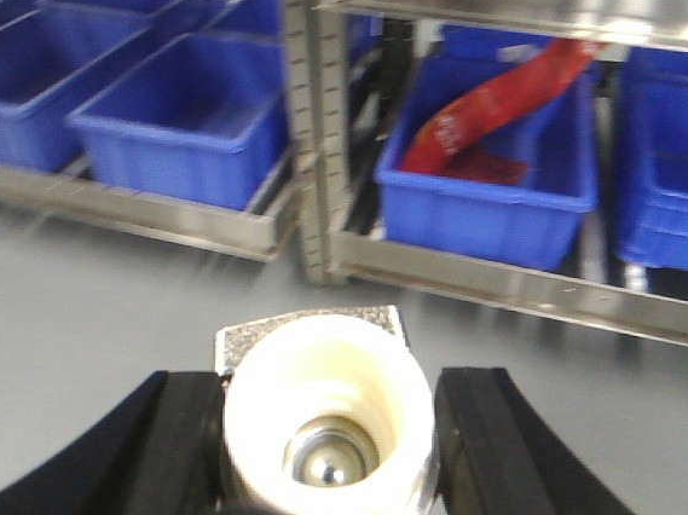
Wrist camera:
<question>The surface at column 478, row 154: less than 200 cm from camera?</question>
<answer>yes</answer>
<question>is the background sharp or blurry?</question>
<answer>It's blurry, with the shelving and bins looking soft.</answer>
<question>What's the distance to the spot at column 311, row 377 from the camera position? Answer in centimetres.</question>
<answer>~18 cm</answer>
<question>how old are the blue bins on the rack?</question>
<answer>Can't tell their age from a photo.</answer>
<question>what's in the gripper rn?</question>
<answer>A round, cream-white object with a metallic center</answer>
